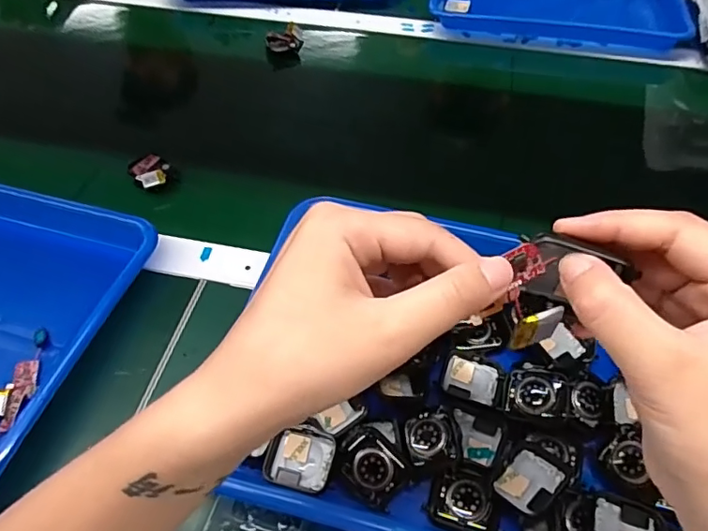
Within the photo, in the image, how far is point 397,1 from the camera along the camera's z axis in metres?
0.805

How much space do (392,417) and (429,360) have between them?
1.88 inches

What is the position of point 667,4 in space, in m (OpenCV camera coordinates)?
(0.415, -0.346, 0.705)

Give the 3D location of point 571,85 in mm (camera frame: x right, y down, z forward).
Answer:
(405, -334, 990)

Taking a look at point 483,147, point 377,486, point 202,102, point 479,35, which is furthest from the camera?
point 202,102

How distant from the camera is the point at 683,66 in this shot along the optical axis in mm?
655

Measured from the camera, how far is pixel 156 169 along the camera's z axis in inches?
20.80

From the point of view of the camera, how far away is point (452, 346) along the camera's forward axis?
37.1 centimetres

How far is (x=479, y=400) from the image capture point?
35.5cm

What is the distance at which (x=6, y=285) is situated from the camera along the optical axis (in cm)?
59.9

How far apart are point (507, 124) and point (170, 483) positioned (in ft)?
3.370

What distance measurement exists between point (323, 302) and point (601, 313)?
0.096 metres

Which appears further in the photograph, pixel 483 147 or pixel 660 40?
pixel 483 147

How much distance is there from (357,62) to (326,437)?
0.555 metres

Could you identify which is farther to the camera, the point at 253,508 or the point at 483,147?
the point at 483,147

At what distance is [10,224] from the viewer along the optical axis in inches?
22.80

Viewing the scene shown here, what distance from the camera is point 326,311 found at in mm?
176

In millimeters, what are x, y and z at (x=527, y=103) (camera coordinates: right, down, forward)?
(341, -317, 1045)

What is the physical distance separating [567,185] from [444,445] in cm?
82.6

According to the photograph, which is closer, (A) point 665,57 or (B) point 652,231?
(B) point 652,231

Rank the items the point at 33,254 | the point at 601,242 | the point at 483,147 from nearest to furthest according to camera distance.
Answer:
the point at 601,242, the point at 33,254, the point at 483,147

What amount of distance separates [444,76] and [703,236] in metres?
0.856

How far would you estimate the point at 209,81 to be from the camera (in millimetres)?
1487
